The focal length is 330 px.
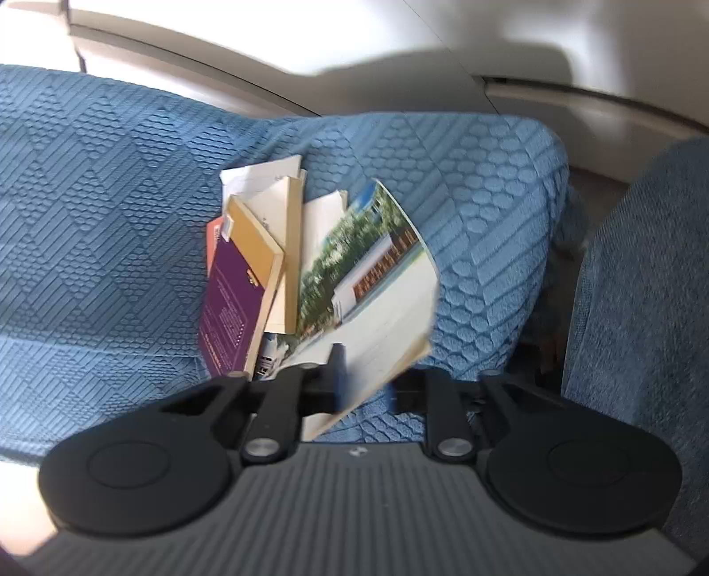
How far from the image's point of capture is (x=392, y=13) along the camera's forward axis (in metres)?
0.221

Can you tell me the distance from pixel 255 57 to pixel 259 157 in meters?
0.153

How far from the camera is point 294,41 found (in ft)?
1.000

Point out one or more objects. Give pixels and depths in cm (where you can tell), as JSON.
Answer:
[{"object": "purple book", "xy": [235, 301], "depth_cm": 32.0}, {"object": "pale wall ledge", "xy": [310, 58], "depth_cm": 34.2}, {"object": "large photo-cover booklet", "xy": [377, 284]}]

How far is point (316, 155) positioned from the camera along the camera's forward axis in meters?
0.295

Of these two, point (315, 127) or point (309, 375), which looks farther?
point (315, 127)

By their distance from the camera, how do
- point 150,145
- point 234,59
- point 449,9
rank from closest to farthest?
1. point 449,9
2. point 150,145
3. point 234,59

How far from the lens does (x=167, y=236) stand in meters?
0.343

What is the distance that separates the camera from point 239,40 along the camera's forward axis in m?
0.307

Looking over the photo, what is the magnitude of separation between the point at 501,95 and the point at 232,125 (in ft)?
1.006

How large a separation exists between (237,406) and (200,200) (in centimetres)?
35.1

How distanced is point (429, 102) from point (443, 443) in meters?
0.438

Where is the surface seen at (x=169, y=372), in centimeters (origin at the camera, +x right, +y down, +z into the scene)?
(-27.9, 12.6, 41.2)

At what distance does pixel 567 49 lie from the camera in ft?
0.592

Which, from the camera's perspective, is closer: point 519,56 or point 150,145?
point 519,56

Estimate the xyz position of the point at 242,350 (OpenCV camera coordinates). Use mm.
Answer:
(-119, 63, 311)

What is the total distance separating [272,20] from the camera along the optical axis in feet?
0.855

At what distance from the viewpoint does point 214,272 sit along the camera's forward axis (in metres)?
0.352
